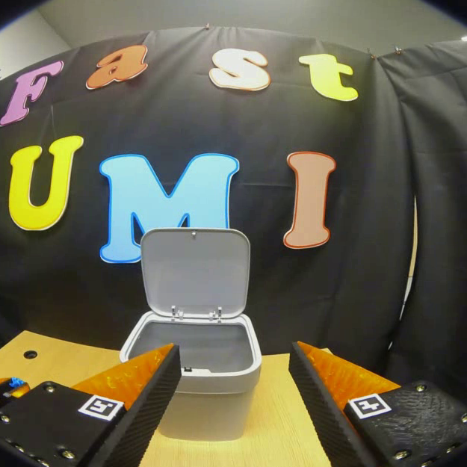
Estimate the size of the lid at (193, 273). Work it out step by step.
Real size ≈ 18.6 cm
Edges: (143, 273), (248, 273)
Size in the image = 248 − 143 = 105 px
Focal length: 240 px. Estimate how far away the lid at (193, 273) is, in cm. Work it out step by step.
Depth = focal length × real size / size in the image = 240 × 18.6 / 105 = 42.5 cm
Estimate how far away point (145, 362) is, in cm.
11.2
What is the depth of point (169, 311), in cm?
43.2
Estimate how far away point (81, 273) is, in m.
0.542
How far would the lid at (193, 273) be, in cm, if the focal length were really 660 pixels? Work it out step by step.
Depth = focal length × real size / size in the image = 660 × 18.6 / 105 = 116.9 cm
